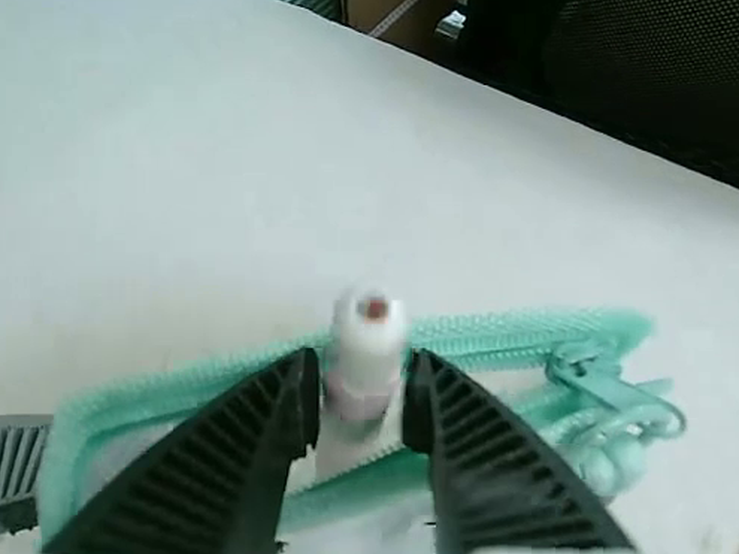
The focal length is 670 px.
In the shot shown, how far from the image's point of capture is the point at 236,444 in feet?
0.350

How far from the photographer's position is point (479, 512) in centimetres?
9.2

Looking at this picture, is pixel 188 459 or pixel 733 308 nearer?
pixel 188 459

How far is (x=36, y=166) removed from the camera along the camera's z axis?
0.416m

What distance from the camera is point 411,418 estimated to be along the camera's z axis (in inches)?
5.07

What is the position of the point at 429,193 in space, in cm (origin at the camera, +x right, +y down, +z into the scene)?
(3.9, -5.4, 43.6)

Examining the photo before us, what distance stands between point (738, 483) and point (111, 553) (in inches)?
13.53

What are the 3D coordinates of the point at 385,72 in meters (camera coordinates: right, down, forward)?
(0.012, -0.152, 0.501)

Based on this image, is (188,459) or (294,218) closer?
(188,459)

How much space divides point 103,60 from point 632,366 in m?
0.404

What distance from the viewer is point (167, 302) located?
0.369 m

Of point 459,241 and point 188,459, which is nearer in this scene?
point 188,459

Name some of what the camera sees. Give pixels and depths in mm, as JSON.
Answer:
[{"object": "white stick", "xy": [369, 326], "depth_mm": 133}]

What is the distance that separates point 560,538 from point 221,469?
48mm

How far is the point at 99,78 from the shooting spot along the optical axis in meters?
0.467

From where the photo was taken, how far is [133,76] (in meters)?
0.472

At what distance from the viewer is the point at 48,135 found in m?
0.432

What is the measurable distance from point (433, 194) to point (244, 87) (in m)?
0.159
